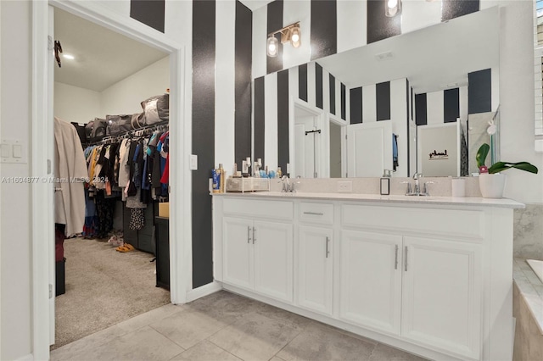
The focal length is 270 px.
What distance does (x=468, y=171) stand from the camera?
1.81 meters

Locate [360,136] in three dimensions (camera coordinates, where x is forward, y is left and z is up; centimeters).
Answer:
(227, -75, 38)

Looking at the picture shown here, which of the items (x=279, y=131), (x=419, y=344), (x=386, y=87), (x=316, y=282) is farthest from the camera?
(x=279, y=131)

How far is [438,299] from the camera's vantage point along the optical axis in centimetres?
141

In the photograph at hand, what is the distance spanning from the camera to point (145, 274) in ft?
9.65

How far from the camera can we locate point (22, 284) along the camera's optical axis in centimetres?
146

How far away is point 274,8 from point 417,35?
1479mm

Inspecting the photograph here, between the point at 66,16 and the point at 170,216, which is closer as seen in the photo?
the point at 170,216

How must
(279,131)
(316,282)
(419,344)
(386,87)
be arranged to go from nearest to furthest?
(419,344) < (316,282) < (386,87) < (279,131)

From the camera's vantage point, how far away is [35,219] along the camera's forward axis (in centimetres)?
148

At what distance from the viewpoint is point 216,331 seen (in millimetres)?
1796

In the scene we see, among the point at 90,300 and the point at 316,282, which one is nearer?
the point at 316,282

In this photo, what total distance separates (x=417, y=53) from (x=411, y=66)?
94 mm

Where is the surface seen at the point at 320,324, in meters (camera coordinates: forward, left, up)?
(1.88, -0.34, -1.00)

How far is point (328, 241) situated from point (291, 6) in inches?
90.4

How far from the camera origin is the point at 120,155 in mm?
3906

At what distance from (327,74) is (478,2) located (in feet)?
3.61

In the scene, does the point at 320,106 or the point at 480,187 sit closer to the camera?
the point at 480,187

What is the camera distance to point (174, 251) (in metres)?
2.23

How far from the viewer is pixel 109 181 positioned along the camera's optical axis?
4.15m

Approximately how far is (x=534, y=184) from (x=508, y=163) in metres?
0.22

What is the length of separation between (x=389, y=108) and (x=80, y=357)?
2657 mm

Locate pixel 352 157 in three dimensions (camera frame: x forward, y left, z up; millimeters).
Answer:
(2295, -689, 198)
